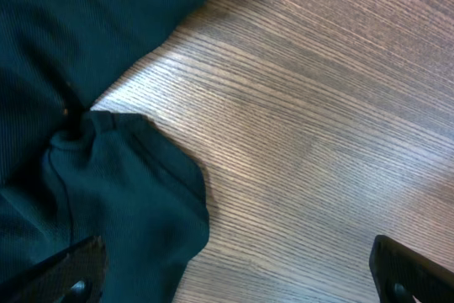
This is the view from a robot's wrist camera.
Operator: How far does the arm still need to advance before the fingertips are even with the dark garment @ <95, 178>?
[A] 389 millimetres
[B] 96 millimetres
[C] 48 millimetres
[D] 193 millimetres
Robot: C
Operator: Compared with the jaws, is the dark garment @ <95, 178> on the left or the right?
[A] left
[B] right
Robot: A
